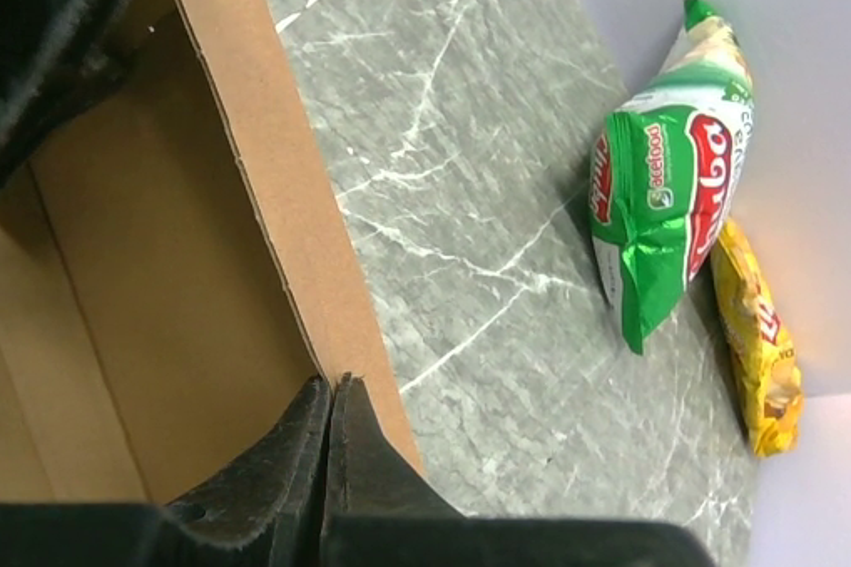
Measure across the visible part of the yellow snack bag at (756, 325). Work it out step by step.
Actual size ≈ 22.6 cm
Endpoints: (732, 220), (785, 450)
Size in the image = √((785 − 732)² + (450 − 220)²) = 236 px
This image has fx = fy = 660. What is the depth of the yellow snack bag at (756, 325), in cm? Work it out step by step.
Depth = focal length × actual size / size in the image = 660 × 22.6 / 236 = 63.2 cm
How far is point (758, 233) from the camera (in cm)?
65.5
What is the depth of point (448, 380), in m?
0.37
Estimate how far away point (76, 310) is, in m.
0.23
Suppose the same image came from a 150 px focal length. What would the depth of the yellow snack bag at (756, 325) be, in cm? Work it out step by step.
Depth = focal length × actual size / size in the image = 150 × 22.6 / 236 = 14.4 cm
